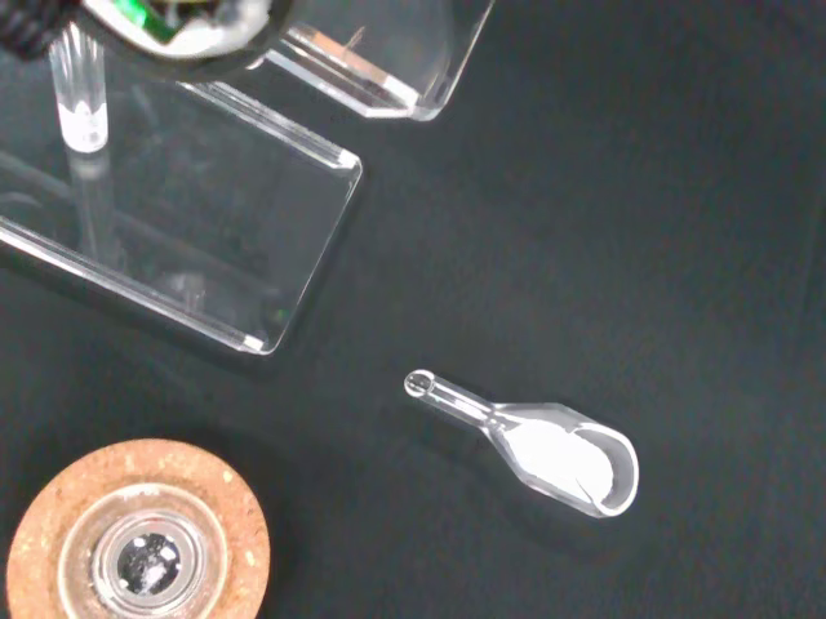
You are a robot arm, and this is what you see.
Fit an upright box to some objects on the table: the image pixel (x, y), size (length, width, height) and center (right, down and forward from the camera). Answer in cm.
1. clear scoop with powder: [558, 451], [10.4, 3.3, 1.6], [4.7, 5.2, 32.5] cm

